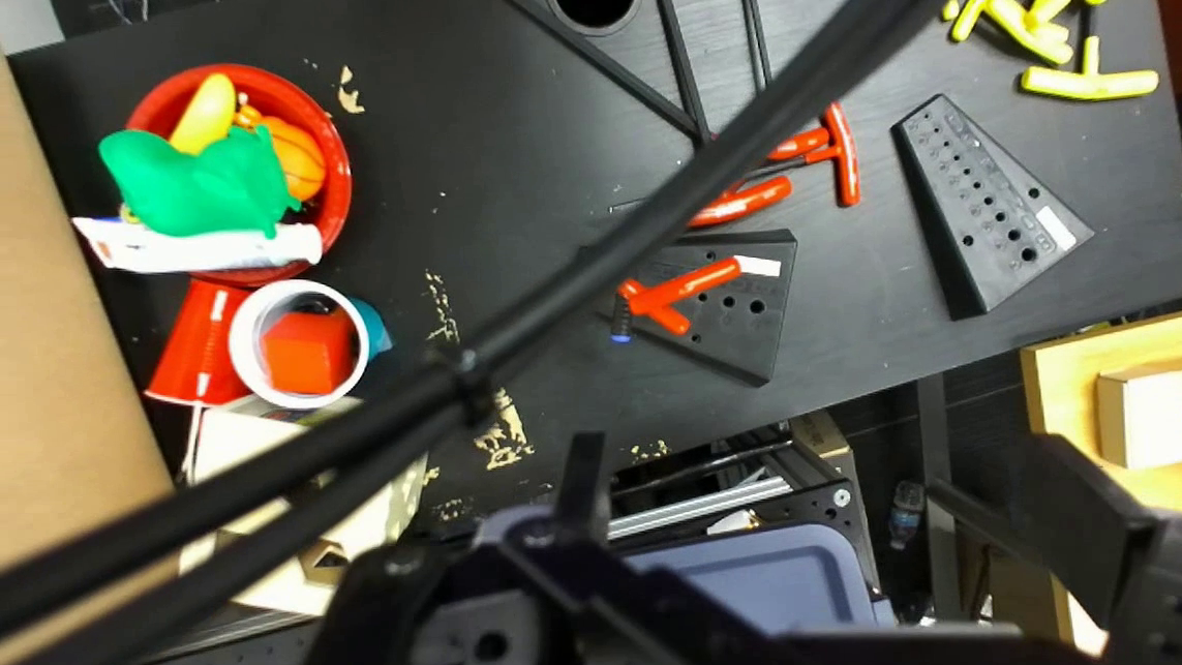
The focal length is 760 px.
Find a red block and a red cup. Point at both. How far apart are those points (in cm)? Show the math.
Red block: at (308, 353), depth ≈ 56.7 cm
Red cup: at (204, 341), depth ≈ 61.8 cm
Difference in the image plane ≈ 11.0 cm
Depth difference = 61.8 − 56.7 = 5.1 cm
Distance = √(difference in the image plane² + depth difference²) = √(11.0² + 5.1²) = 12.1 cm
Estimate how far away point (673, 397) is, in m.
0.736
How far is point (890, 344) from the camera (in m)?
0.755
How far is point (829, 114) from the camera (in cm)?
70.7
